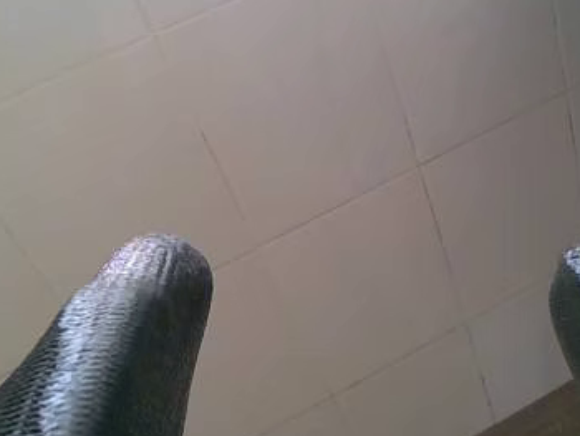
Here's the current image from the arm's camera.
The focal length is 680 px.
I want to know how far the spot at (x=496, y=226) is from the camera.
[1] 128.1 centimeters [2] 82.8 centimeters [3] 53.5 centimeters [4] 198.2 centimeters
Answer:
[2] 82.8 centimeters
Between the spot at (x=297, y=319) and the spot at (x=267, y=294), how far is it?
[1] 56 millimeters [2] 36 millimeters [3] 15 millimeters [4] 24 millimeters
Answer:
[1] 56 millimeters
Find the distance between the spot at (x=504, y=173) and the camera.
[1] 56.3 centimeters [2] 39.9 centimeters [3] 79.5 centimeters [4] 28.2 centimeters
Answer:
[3] 79.5 centimeters
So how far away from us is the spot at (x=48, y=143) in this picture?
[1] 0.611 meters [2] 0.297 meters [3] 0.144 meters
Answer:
[1] 0.611 meters
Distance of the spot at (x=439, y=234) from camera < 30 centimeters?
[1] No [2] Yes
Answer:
[1] No
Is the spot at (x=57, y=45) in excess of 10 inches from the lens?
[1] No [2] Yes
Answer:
[2] Yes
